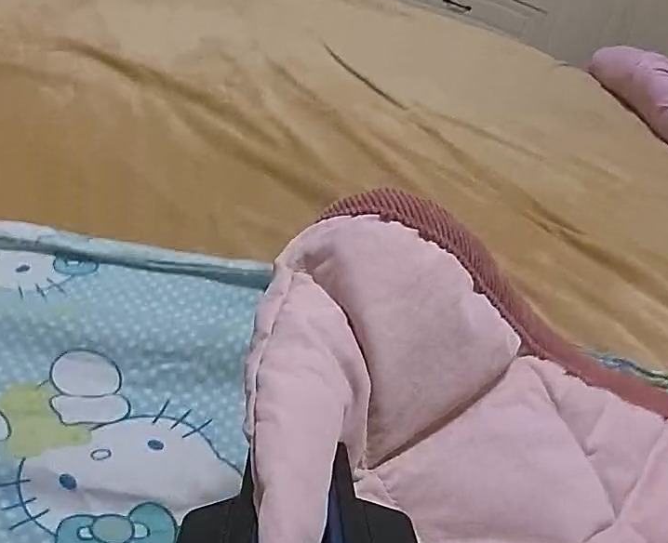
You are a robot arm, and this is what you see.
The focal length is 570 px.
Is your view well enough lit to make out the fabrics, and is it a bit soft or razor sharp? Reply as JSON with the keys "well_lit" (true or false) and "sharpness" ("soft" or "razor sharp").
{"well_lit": true, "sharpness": "soft"}
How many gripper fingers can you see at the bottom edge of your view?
Two.
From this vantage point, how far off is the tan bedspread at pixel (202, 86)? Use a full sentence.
The tan bedspread at pixel (202, 86) is at a depth of 54.8 cm.
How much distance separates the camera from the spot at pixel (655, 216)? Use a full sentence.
The distance from the camera to the spot at pixel (655, 216) is 71.6 cm.
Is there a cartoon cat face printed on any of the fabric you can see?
Yes, there is.
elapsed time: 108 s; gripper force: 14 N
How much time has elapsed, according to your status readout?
The elapsed time is 108 s.
